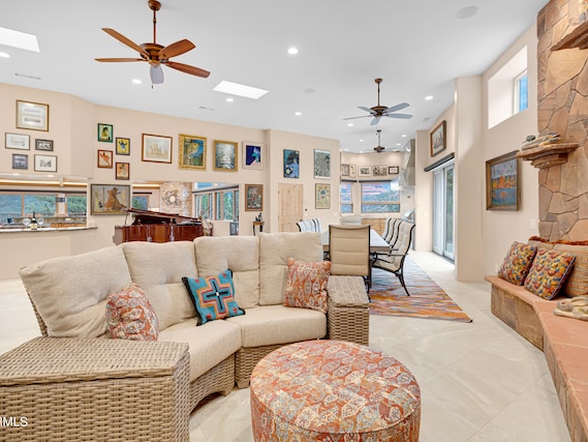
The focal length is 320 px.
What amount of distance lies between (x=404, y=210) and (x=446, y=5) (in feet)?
26.0

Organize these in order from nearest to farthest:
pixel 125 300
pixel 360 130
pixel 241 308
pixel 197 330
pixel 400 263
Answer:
pixel 125 300, pixel 197 330, pixel 241 308, pixel 400 263, pixel 360 130

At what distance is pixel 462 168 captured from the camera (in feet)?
18.2

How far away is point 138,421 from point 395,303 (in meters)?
3.64

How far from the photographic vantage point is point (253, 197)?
8.38m

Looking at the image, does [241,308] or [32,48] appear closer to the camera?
[241,308]

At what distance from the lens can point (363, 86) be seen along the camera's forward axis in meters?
5.71

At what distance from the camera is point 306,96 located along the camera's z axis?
6193 mm

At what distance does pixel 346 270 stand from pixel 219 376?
2646 millimetres

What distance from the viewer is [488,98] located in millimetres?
5164

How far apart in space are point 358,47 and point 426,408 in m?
4.24

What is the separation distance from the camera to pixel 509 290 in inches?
129

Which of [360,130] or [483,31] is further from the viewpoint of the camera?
[360,130]

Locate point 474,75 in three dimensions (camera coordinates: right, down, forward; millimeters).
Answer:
(3006, -2430, 5372)

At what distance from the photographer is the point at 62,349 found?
4.66 feet

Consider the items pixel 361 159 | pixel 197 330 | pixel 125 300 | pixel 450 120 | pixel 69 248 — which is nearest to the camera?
pixel 125 300

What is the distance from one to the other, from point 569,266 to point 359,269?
2.14m

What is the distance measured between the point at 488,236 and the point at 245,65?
476cm

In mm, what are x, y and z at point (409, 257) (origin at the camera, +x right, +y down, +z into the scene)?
(3004, 939, 8343)

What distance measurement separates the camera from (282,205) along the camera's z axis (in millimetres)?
8642

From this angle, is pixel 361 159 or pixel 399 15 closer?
pixel 399 15

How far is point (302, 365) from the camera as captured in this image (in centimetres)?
157

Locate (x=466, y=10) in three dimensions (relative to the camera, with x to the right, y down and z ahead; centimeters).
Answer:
(192, -234, 359)
